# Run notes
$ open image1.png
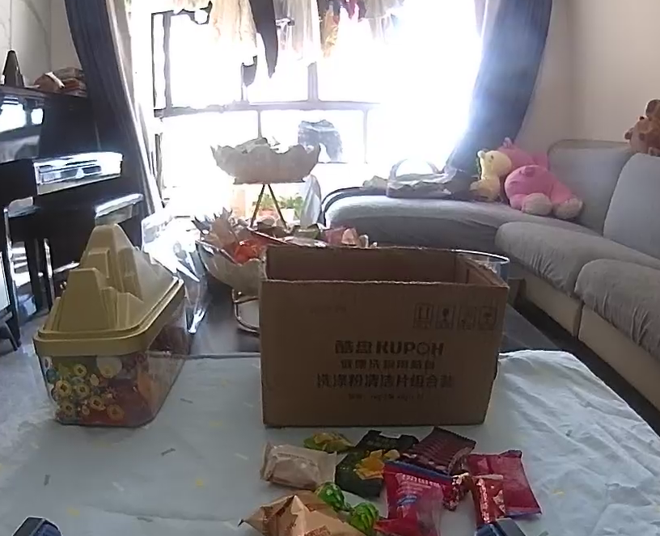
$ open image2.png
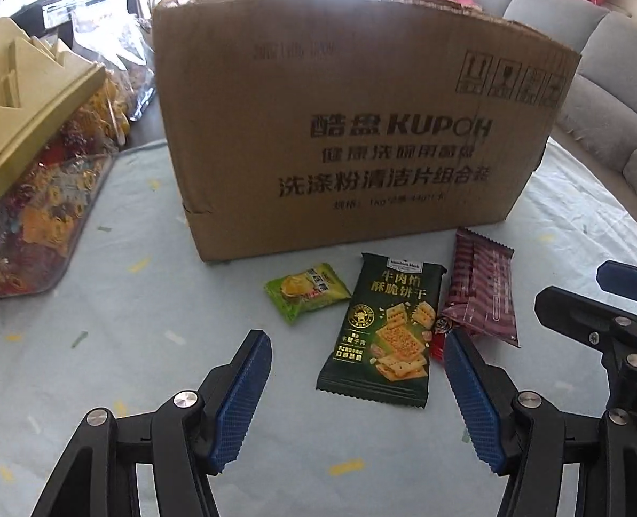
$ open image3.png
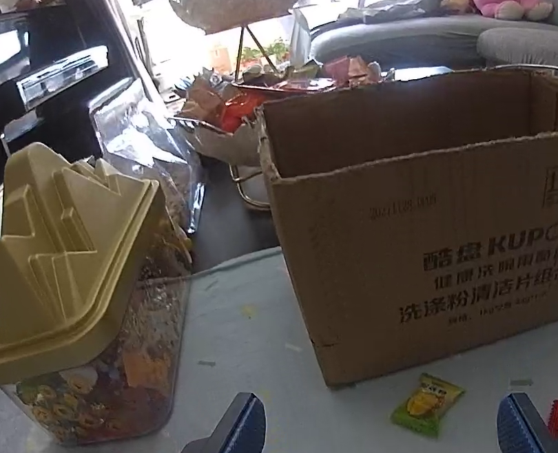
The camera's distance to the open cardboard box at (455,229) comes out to 20 cm.
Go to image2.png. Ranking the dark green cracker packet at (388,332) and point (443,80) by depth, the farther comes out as the dark green cracker packet at (388,332).
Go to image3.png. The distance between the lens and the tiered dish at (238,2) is 49 cm.
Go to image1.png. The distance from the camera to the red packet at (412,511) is 31 cm.
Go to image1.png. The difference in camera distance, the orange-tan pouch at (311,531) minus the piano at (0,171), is -123 cm.
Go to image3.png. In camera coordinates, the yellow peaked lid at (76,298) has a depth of 23 cm.
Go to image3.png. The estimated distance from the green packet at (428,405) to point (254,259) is 24 cm.
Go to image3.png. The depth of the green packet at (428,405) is 22 cm.
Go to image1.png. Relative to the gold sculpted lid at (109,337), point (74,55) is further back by 228 cm.
